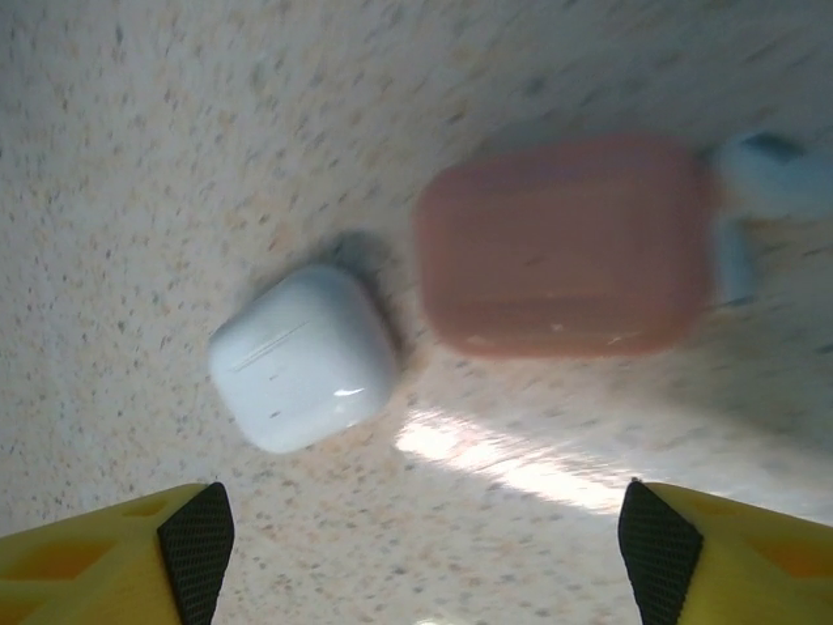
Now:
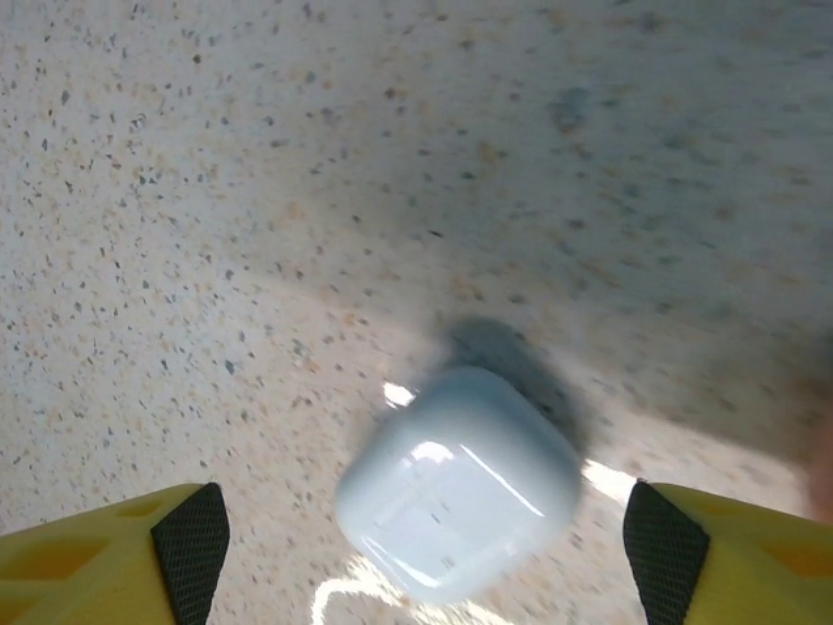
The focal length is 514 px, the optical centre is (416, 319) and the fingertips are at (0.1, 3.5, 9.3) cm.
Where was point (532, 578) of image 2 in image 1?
[332, 450]
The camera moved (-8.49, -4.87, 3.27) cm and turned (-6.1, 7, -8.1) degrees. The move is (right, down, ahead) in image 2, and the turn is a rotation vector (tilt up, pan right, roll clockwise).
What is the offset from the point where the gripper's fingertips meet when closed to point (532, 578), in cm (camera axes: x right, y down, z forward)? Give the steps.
In image 1: (332, 450)
Lens distortion: small
With the camera's turn undone = (332, 450) rotated by (6.1, -7, 8.1) degrees = (254, 379)
Disparity in x = 254 − 532 = -278 px
Pixels from centre = 254 − 416 = -162 px
Depth = (focal length × move right − pixels from centre × move ahead) / disparity = (514 × (-8.49) − (-162) × 3.27) / (-278) = (-4363.86 − (-529.74)) / (-278) = -3834.12 / (-278) = 13.8 cm
Right of the camera = (x − centre x) × depth / focal length = (532 − 416) × 13.8 / 514 = 3.1 cm
Down from the camera = (y − centre y) × depth / focal length = (578 − 319) × 13.8 / 514 = 7.0 cm
From the fingertips = (right, down, depth) − fingertips = (3.1, 7.0, 13.8) − (0.1, 3.5, 9.3) = (3.0, 3.5, 4.5) cm
If I closed now, would that point be between the fingertips? no
